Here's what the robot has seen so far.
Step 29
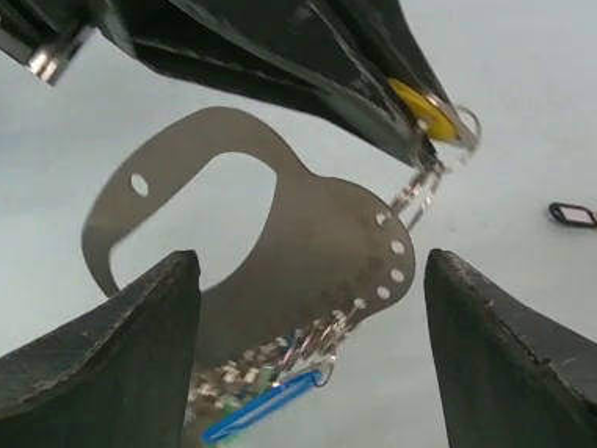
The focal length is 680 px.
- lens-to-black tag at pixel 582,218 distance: 0.53 meters
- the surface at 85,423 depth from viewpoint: 0.08 meters
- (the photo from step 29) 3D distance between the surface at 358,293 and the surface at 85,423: 0.11 meters
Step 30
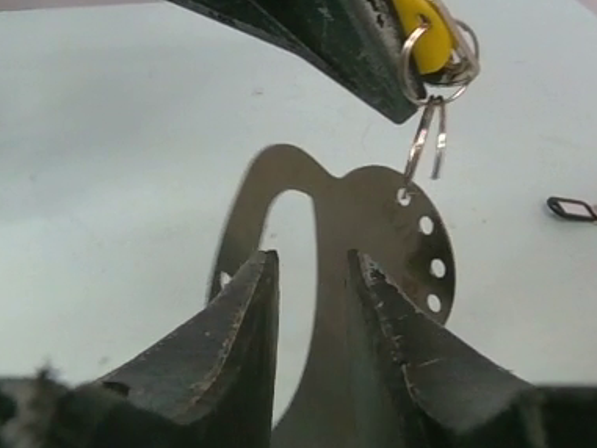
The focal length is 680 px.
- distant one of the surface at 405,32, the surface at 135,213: The surface at 135,213
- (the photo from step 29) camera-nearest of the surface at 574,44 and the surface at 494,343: The surface at 494,343
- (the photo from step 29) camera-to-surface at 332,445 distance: 0.39 meters
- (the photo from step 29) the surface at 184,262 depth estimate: 0.14 meters
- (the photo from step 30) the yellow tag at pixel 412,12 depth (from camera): 0.13 meters
